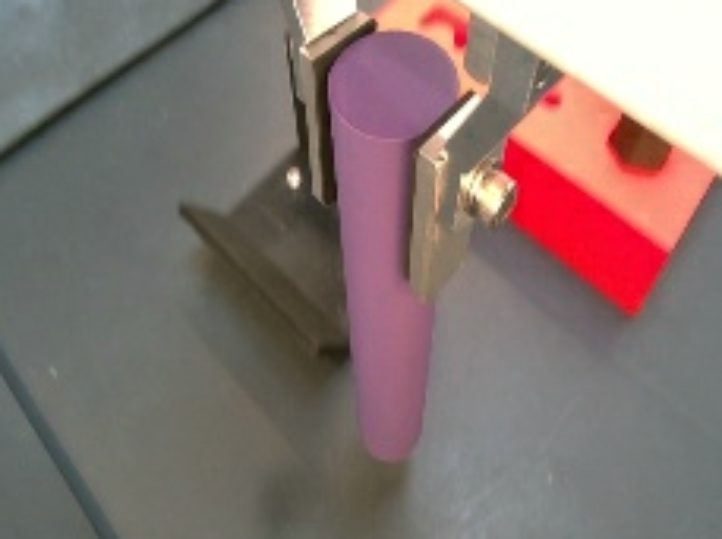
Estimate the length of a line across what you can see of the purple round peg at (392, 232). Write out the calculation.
Real span: about 15.1 cm
Edge pixels: (392, 33), (392, 458)
Span in pixels = 458 - 33 = 425 px
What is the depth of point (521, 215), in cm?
32.3
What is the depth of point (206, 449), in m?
0.270
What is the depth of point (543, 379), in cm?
28.3
